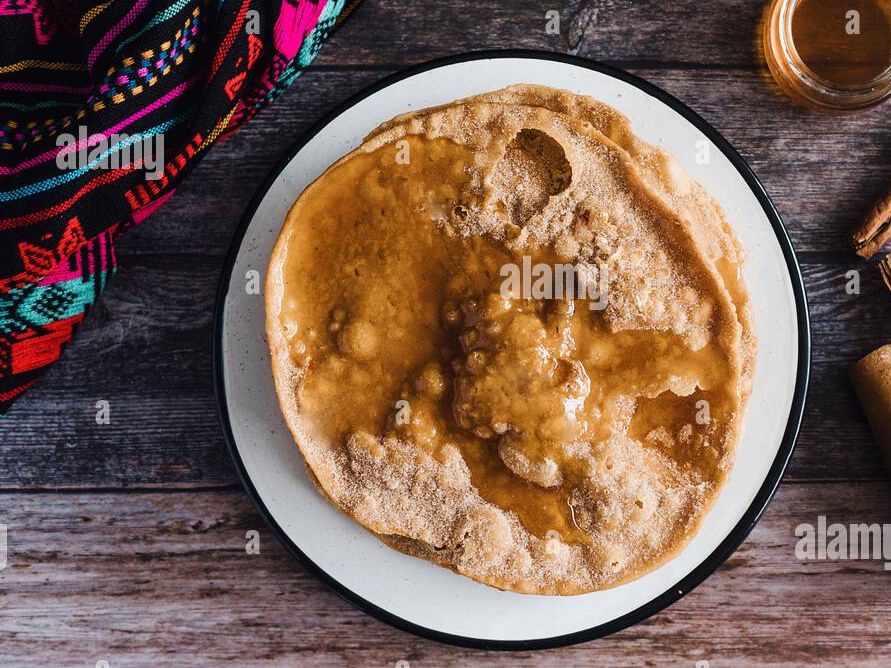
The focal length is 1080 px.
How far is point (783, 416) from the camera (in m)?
0.42
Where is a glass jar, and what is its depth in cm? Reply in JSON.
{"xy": [843, 33], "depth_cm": 43.7}
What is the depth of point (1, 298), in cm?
42.7
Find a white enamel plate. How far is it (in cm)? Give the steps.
Position in the image: (428, 582)
Endpoints: (277, 535), (761, 192)
Size in the image = sqrt((761 - 277)^2 + (535 - 192)^2) = 593 px
Physical size: about 22.9 cm
Distance from the camera = focal length * physical size / size in the image = 1080 * 22.9 / 593 = 41.7 cm
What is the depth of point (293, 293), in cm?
39.5
